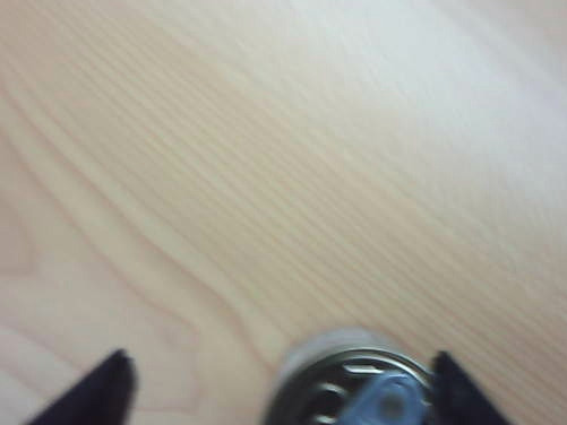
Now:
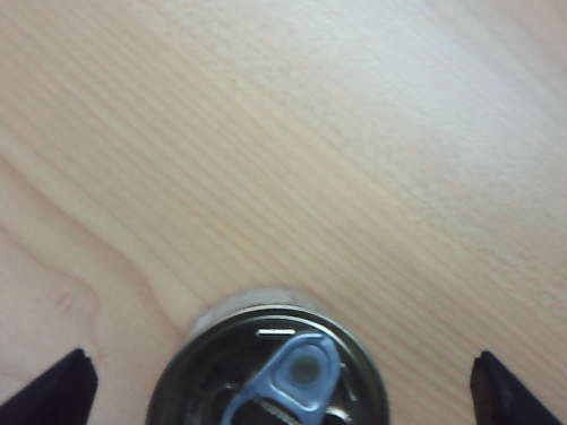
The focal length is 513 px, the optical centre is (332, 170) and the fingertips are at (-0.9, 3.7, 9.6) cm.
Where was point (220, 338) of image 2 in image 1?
[312, 376]
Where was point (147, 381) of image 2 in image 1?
[248, 415]
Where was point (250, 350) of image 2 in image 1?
[336, 385]
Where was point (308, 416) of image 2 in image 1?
out of view
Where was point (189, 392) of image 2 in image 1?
out of view
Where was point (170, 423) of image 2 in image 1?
out of view
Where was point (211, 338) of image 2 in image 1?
[306, 376]
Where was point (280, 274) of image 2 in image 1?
[357, 313]
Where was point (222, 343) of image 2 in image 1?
[313, 380]
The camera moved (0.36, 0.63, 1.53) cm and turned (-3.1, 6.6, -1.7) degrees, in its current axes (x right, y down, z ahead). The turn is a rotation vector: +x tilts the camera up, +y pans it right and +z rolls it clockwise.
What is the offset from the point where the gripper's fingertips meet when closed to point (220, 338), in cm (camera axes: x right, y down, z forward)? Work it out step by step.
In image 1: (312, 376)
Lens distortion: small
Without the rotation = (312, 376) rotated by (3.1, -6.6, 1.7) degrees = (248, 345)
Shift in x = 248 - 220 = 28 px
Pixels from centre = 248 - 332 = -84 px
Depth = (focal length × move right - pixels from centre × move ahead) / shift = (513 × 0.36 - (-84) × 1.53) / 28 = (184.68 - (-128.52)) / 28 = 313.2 / 28 = 11.2 cm
Right of the camera = (x - centre x) × depth / focal length = (220 - 332) × 11.2 / 513 = -2.4 cm
Down from the camera = (y - centre y) × depth / focal length = (338 - 170) × 11.2 / 513 = 3.7 cm
From the fingertips = (right, down, depth) - fingertips = (-2.4, 3.7, 11.2) - (-0.9, 3.7, 9.6) = (-1.5, 0.0, 1.6) cm
Is that point where the fingertips would close? maybe
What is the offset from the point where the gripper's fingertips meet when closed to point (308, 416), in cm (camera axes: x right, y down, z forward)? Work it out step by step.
In image 1: out of view, so can't triangulate
Estimated depth ≈ 11.3 cm
Right of the camera = (x - centre x) × depth / focal length = (308 - 332) × 11.3 / 513 = -0.5 cm
Down from the camera = (y - centre y) × depth / focal length = (416 - 170) × 11.3 / 513 = 5.4 cm
From the fingertips = (right, down, depth) - fingertips = (-0.5, 5.4, 11.3) - (-0.9, 3.7, 9.6) = (0.4, 1.7, 1.7) cm
Is that point where the fingertips would close? no
